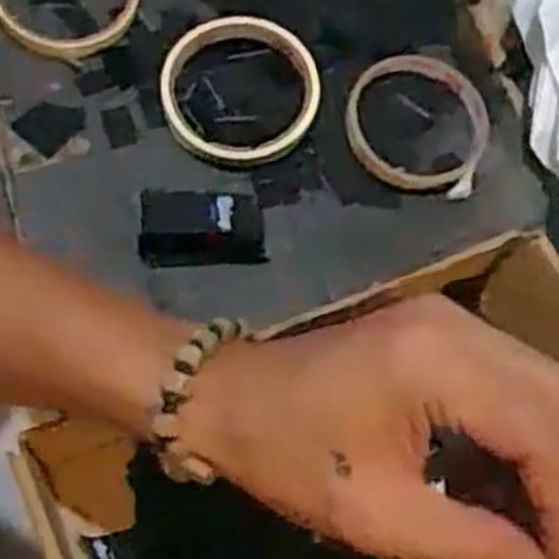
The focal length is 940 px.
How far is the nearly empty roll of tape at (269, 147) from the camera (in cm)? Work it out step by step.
Edge pixels: (158, 90), (321, 90)
True span ≈ 9.3 cm
Span in pixels = 321 - 158 = 163 px
Distance = focal length × true span / span in pixels = 940 × 9.3 / 163 = 53.6 cm
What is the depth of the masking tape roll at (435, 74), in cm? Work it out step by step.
Edge pixels: (344, 123), (490, 123)
True span ≈ 8.5 cm
Span in pixels = 490 - 344 = 146 px
Distance = focal length × true span / span in pixels = 940 × 8.5 / 146 = 54.7 cm
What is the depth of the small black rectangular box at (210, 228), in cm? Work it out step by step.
Edge pixels: (138, 235), (265, 234)
True span ≈ 6.7 cm
Span in pixels = √((265 - 138)² + (235 - 234)²) = 127 px
Distance = focal length × true span / span in pixels = 940 × 6.7 / 127 = 49.6 cm
